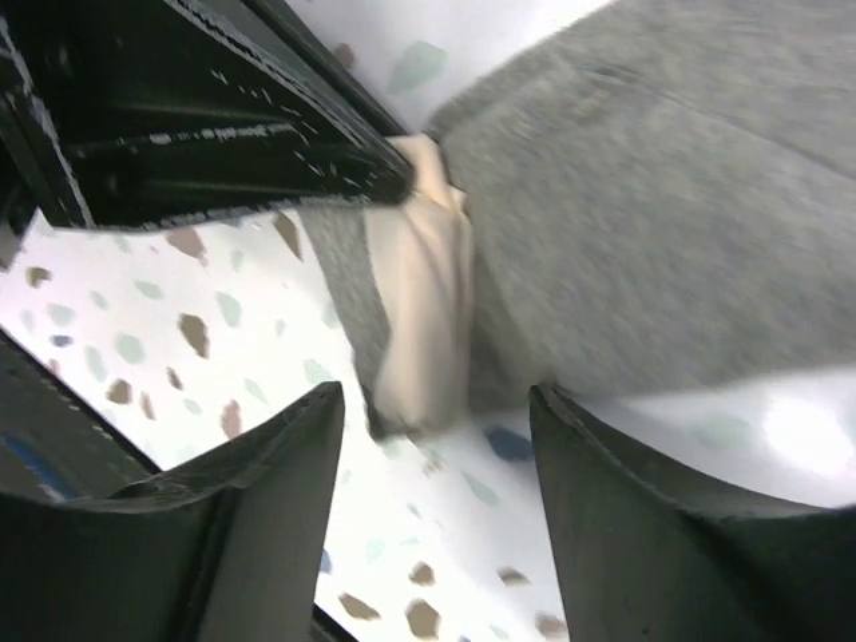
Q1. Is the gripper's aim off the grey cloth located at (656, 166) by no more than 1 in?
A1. No

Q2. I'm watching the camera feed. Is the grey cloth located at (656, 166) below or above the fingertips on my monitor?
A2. Above

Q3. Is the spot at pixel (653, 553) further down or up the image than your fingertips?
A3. Down

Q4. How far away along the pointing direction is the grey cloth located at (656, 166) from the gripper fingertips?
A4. 0.032 m

